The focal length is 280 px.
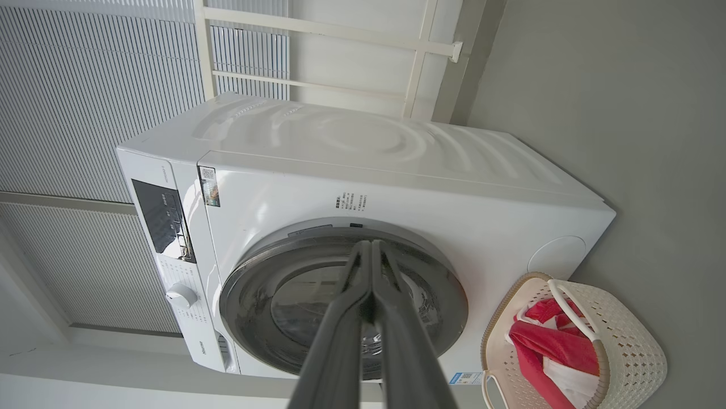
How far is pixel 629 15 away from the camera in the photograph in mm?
465

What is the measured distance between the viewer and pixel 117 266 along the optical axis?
176.6cm

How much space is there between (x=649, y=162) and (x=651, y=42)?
0.203 meters

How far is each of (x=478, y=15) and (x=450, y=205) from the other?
933 mm

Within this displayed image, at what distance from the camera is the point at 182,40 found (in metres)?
1.186

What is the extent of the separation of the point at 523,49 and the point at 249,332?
3.428ft

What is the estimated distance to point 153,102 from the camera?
131.8 centimetres

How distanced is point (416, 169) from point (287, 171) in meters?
0.210

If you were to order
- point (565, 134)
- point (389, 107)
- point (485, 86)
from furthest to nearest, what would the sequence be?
point (389, 107), point (485, 86), point (565, 134)

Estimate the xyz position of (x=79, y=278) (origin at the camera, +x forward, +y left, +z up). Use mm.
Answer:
(1810, 1909, -337)

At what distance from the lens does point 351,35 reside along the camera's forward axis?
3.455 ft

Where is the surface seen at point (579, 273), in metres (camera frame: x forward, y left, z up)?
(0.534, -0.428, -0.088)

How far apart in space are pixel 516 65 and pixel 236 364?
1.149 metres

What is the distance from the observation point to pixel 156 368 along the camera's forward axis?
5.899 ft

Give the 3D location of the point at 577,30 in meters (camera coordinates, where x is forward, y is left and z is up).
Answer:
(0.594, -0.484, 0.445)

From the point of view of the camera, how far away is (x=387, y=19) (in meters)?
1.137

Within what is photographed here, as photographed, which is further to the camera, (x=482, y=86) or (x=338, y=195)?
(x=482, y=86)

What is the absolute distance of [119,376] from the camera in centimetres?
171.9

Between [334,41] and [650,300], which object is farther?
[334,41]

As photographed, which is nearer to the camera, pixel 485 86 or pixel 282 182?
pixel 282 182

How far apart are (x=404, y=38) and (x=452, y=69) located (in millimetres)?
241

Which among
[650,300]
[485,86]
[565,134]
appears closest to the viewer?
[650,300]

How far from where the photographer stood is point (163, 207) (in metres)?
0.437
